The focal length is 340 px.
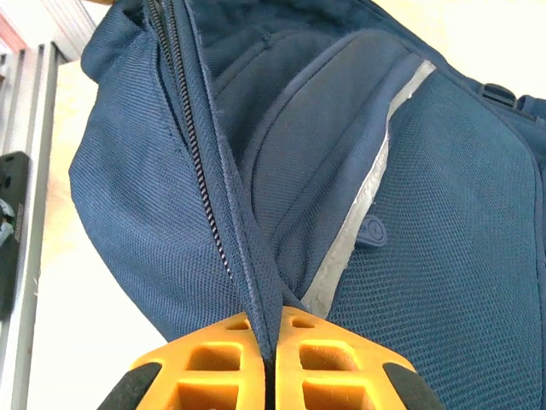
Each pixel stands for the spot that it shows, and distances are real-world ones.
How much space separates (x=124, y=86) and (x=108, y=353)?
0.828ft

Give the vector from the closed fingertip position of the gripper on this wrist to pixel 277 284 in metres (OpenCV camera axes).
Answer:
(0.001, -0.014, -0.013)

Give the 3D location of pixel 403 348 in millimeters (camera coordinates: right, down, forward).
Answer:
(56, 61, 141)

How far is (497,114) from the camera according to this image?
0.253 meters

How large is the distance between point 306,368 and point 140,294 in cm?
6.4

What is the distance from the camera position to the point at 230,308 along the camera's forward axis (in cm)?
9.1

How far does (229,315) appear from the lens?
92 millimetres

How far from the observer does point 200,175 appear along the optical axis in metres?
0.085

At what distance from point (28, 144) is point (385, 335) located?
1.504 ft

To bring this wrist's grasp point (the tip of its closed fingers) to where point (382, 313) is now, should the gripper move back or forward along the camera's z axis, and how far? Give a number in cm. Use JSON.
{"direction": "forward", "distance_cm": 4.8}

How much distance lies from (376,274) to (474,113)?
17.0 cm

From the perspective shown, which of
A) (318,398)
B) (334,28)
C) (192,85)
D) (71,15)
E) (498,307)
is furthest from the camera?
(71,15)

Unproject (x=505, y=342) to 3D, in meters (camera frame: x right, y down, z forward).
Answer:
(0.119, 0.071, 0.169)

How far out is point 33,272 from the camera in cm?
32.9

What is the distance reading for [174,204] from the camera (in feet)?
0.328

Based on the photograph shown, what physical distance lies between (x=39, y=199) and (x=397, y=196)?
374 mm

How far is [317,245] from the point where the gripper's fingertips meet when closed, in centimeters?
4.5

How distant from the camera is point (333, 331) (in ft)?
0.252

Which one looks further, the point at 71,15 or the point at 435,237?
the point at 71,15

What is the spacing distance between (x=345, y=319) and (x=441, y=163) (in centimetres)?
12.7

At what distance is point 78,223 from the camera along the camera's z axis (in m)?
0.350

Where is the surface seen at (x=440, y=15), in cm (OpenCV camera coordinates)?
(22.0, -24.3, 43.3)

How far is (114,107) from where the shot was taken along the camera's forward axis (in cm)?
12.1

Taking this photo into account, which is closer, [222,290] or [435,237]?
[222,290]

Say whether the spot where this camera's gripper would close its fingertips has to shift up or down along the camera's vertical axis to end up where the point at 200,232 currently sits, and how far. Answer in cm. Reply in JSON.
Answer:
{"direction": "up", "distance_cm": 2.6}

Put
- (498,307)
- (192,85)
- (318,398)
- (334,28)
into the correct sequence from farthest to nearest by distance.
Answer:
(334,28) > (498,307) > (192,85) > (318,398)

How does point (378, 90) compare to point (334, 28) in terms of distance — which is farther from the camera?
point (334, 28)
